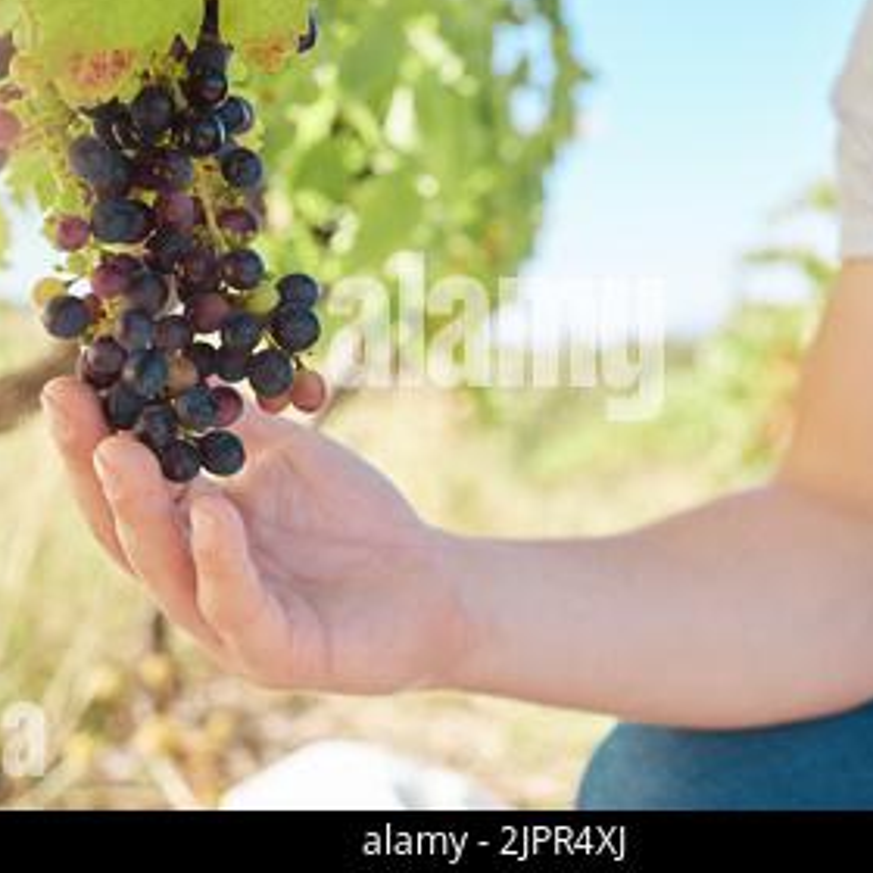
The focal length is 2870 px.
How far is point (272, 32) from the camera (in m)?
1.02
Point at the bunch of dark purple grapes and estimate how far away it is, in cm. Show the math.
Position in the image: (182, 269)
Opposite edges: (176, 45), (201, 469)
Apparent size = √((201 - 176)² + (469 - 45)²) = 425 px
True size ≈ 15.5 cm
Distance from the camera = focal length × true size / apparent size = 2870 × 15.5 / 425 = 104.7 cm
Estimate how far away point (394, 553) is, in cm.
127.3
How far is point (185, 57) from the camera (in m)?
1.04
